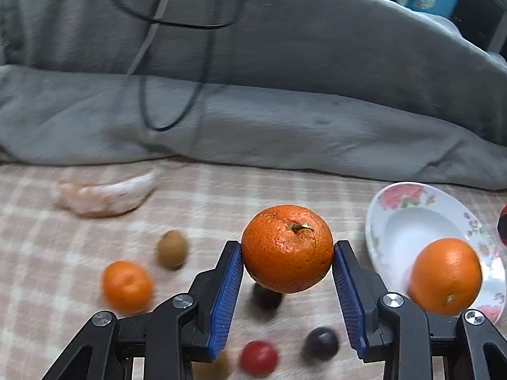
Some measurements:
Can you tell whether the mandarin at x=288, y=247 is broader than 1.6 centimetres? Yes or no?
Yes.
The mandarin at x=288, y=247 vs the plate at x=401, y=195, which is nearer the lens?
mandarin
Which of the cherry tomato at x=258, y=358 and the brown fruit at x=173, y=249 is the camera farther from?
brown fruit
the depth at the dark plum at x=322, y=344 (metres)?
0.159
